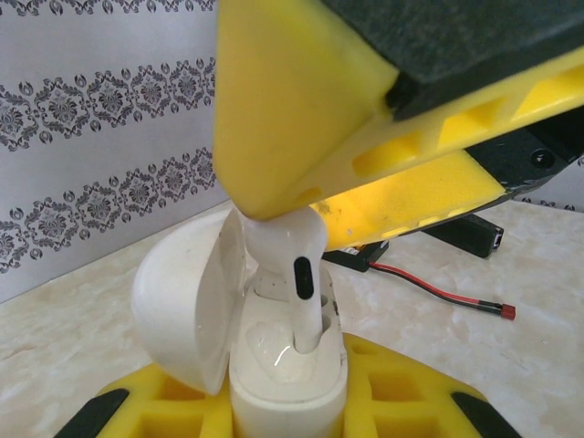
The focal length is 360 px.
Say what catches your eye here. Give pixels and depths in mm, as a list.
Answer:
- earbud (306,287): 70 mm

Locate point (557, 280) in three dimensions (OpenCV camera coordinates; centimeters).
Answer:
(28.3, 6.1, 36.9)

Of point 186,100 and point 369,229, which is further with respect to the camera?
point 186,100

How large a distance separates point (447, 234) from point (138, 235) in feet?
1.437

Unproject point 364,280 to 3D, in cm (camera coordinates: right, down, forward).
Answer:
(8.8, 6.6, 40.3)

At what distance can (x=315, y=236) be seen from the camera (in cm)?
7.0

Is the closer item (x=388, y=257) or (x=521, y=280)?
(x=521, y=280)

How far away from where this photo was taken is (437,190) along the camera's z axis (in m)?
0.114

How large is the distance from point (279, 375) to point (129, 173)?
50.9cm

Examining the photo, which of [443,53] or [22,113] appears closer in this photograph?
[443,53]

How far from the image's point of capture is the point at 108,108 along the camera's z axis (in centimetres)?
47.2

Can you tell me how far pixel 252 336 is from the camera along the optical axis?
2.84 inches

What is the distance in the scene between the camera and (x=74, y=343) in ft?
1.169

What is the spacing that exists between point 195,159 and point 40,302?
29.6 cm

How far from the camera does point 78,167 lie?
1.517 feet

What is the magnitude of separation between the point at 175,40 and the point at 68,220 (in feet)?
0.960

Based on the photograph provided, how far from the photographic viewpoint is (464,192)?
0.367ft

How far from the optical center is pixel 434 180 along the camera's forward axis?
114 mm
